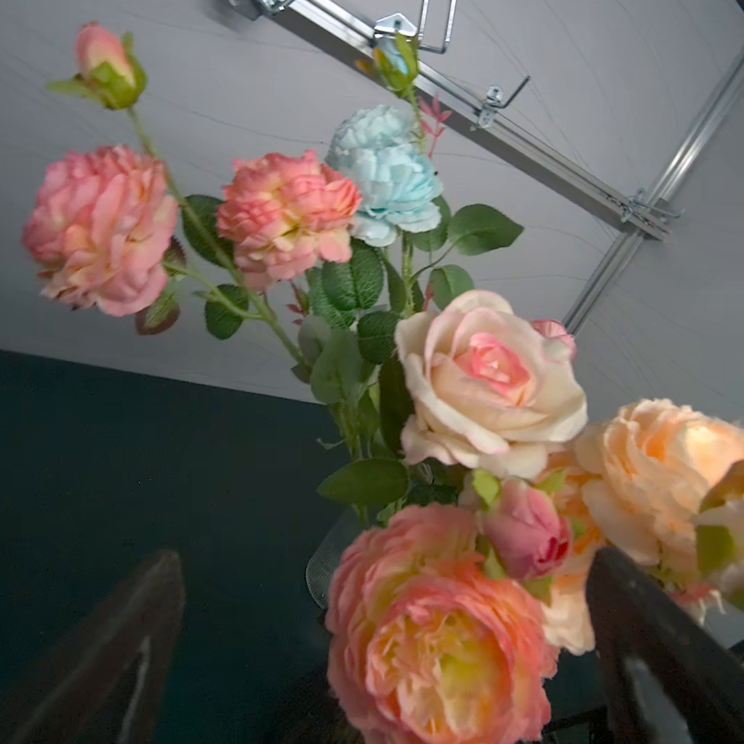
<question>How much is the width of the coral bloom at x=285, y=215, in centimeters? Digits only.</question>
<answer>7.3</answer>
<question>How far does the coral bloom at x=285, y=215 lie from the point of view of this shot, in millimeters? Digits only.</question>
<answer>224</answer>
